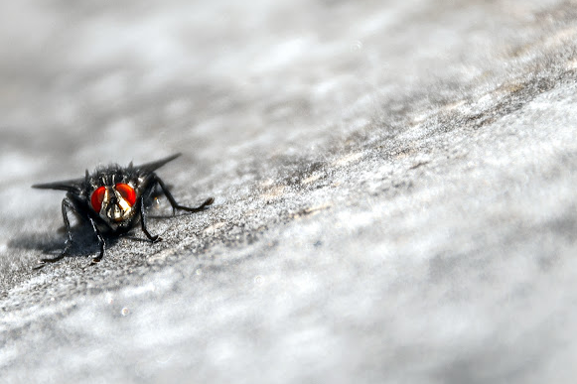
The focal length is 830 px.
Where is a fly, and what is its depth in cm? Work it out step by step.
Location: (113, 200)
Opposite edges: (62, 214), (213, 198)
Apparent size = √((213 - 62)² + (214 - 198)²) = 152 px
Physical size ≈ 1.1 cm
Depth = focal length × physical size / apparent size = 830 × 1.1 / 152 = 6.0 cm
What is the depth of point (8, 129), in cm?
7.0
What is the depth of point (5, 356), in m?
0.048
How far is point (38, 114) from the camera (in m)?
0.071
